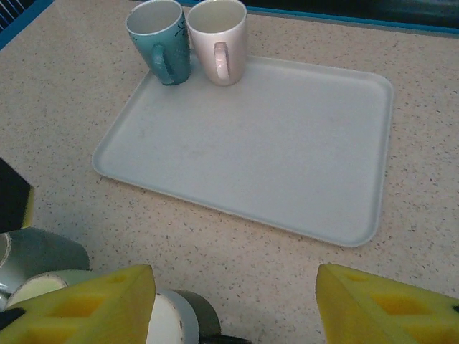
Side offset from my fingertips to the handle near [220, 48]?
left 0.6 in
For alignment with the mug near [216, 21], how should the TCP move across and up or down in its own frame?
left 0.9 in, then up 3.6 in
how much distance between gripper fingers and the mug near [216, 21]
15.6 in
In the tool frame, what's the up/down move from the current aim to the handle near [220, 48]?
up 2.3 in
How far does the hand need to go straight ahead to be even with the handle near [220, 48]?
12.7 in
